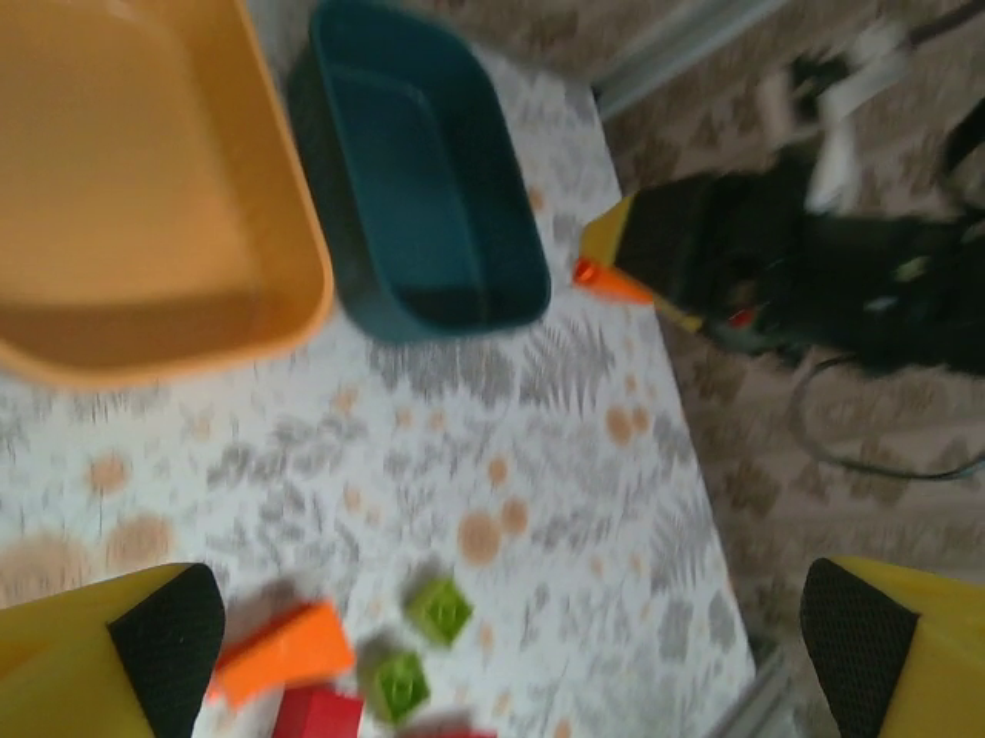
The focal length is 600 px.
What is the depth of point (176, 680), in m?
0.08
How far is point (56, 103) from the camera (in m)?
0.31
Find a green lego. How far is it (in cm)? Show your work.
Position in the image: (439, 611)
Opposite edges: (421, 590), (460, 629)
Size in pixels = sqrt((460 - 421)^2 + (629 - 590)^2) = 55 px
Actual size ≈ 3.7 cm
Depth = focal length * actual size / size in pixels = 600 * 3.7 / 55 = 40.4 cm
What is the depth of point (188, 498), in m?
0.31
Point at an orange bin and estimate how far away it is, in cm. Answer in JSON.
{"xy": [162, 245], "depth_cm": 33.0}
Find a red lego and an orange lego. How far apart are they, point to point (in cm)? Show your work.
Red lego: at (313, 711), depth ≈ 29.7 cm
Orange lego: at (302, 649), depth ≈ 30.0 cm
Gap in the image plane ≈ 3.0 cm
Depth gap = 30.0 - 29.7 = 0.3 cm
Straight-line distance = sqrt(gap in the image plane^2 + depth gap^2) = sqrt(3.0^2 + 0.3^2) = 3.0 cm
